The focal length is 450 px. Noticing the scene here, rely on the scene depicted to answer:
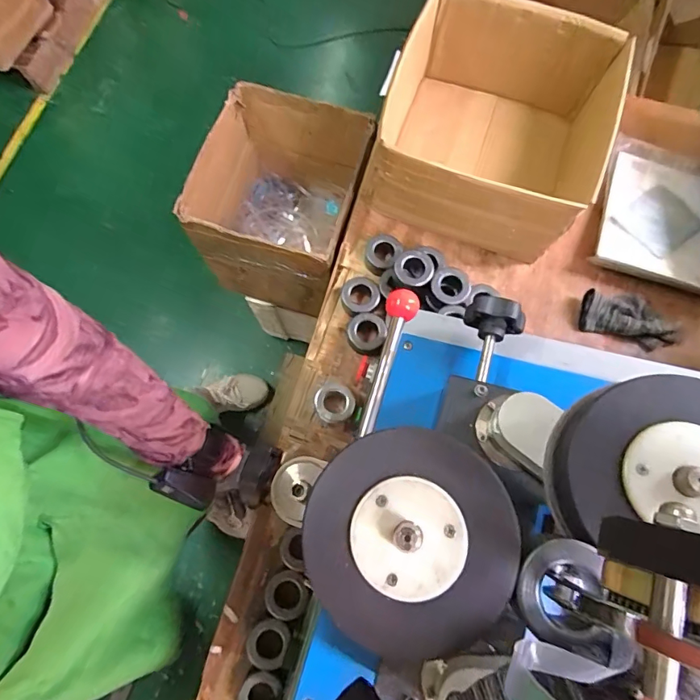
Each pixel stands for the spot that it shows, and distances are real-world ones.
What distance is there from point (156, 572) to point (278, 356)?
77.8cm

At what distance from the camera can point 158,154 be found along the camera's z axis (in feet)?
5.112

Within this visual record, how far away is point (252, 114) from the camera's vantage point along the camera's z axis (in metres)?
0.921

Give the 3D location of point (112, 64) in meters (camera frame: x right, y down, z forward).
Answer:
(-0.836, -1.007, 1.597)

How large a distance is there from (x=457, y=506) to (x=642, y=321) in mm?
609

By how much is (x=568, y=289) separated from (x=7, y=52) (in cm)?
180.9

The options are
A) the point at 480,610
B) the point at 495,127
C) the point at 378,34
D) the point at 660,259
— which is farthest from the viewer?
the point at 378,34

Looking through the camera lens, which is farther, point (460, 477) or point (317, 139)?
point (317, 139)

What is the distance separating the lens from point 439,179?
2.122ft

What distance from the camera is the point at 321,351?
74.4cm

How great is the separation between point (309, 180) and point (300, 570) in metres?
0.850

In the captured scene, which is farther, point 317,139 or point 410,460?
point 317,139

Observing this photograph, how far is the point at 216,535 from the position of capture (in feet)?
4.176

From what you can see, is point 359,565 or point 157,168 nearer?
point 359,565

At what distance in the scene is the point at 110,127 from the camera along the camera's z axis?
62.13 inches

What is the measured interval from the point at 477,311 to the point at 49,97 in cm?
180.4

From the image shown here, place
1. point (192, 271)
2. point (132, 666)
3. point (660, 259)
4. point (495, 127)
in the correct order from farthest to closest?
point (192, 271)
point (495, 127)
point (660, 259)
point (132, 666)

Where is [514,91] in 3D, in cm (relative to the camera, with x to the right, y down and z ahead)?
(29.9, -47.1, 82.7)

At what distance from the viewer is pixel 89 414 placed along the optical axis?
1.422 feet

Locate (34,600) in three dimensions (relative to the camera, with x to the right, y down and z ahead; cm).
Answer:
(-27.3, 21.6, 39.2)

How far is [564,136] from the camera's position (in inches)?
34.02

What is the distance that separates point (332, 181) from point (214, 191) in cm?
31.1

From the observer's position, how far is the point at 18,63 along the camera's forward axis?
145.5 centimetres
